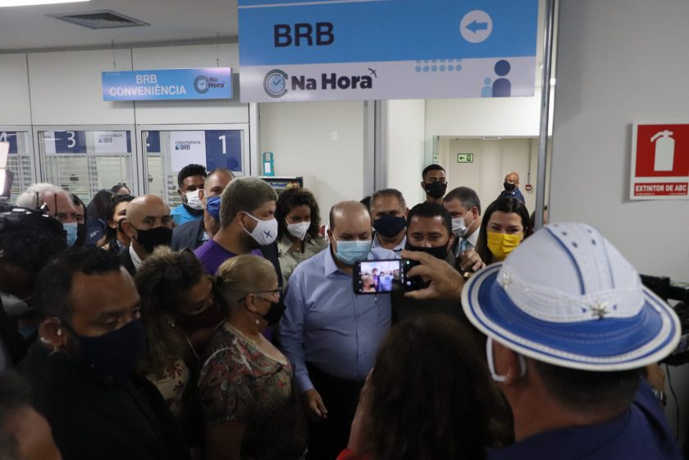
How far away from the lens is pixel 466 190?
3.94 meters

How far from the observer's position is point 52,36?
6328 millimetres

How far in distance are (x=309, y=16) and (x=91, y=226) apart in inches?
115

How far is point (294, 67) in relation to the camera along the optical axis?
2289 millimetres

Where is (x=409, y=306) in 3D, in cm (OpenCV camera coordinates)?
(30, 35, 224)

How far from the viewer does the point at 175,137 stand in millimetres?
6824

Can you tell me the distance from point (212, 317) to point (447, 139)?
9.80 m

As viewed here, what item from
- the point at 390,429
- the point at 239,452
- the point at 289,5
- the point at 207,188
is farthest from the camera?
the point at 207,188

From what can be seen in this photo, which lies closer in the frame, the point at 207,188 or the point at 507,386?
the point at 507,386

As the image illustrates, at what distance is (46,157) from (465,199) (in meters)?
6.37

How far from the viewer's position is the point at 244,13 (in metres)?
2.30

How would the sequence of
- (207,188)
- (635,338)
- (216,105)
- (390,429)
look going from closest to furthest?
(635,338) < (390,429) < (207,188) < (216,105)

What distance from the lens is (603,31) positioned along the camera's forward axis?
6.31 feet

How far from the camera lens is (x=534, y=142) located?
1082 centimetres

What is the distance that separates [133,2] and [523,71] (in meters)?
4.51

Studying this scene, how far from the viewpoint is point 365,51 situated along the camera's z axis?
2.20 meters

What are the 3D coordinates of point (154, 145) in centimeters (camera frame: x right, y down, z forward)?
(-270, -120, 692)

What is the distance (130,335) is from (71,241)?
186 cm

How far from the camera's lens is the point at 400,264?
6.37 ft

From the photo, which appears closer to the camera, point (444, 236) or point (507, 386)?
point (507, 386)

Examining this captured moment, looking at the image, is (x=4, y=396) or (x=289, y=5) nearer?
(x=4, y=396)

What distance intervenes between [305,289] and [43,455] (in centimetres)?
146

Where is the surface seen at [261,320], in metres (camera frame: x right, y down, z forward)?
(-0.33, 0.36, 1.91)
